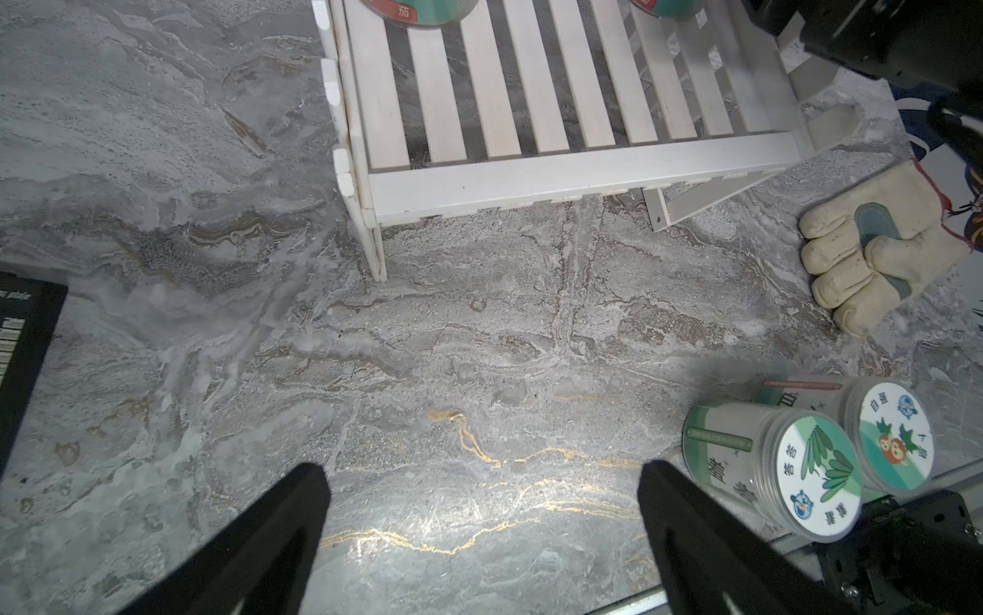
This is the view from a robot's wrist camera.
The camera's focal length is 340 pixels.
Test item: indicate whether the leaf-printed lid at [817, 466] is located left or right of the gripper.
right
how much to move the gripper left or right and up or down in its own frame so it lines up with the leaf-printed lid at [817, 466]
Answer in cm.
right 24.3 centimetres, then down 13.3 centimetres
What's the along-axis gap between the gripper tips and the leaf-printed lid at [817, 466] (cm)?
10.6 centimetres
